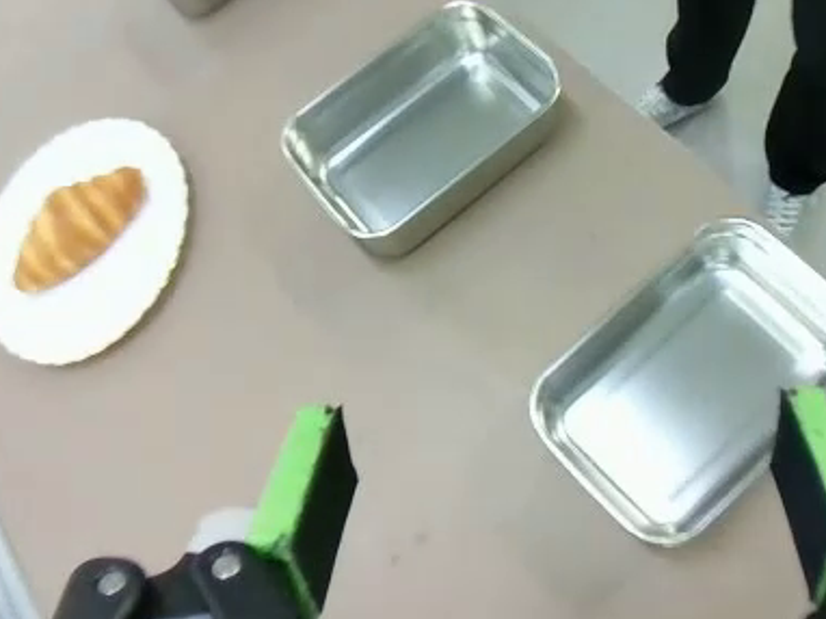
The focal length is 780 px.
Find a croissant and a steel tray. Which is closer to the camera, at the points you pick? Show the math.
Croissant: at (85, 217), depth ≈ 56.2 cm
Steel tray: at (658, 407), depth ≈ 47.8 cm
Compare the depths: 47.8 < 56.2
Answer: steel tray
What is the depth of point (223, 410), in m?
0.511
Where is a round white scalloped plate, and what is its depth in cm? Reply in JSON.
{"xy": [61, 325], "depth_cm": 54.4}
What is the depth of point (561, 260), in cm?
53.4
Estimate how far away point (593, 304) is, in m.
0.516
